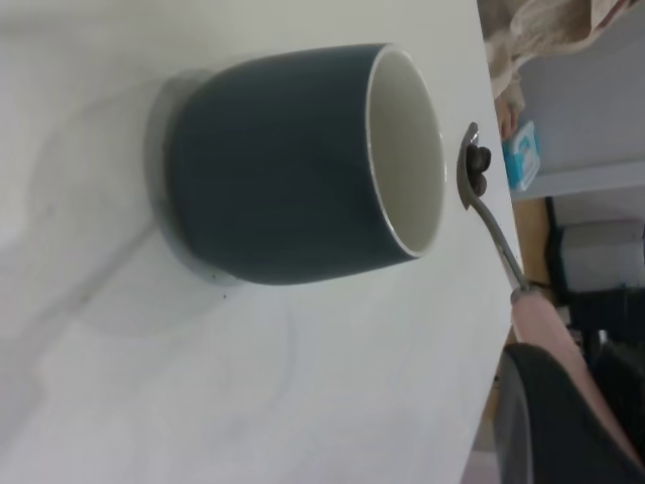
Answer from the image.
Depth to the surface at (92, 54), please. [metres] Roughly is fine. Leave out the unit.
0.22
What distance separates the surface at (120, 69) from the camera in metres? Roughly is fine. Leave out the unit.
0.23
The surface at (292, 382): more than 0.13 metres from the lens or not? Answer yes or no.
Yes.
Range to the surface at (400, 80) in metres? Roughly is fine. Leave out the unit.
0.24
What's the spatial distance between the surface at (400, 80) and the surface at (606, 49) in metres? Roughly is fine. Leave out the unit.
1.28
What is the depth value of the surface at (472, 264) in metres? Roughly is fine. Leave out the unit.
0.61
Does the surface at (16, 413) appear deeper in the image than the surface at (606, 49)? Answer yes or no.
No.
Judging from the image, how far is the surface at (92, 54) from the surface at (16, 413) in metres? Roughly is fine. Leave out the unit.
0.12
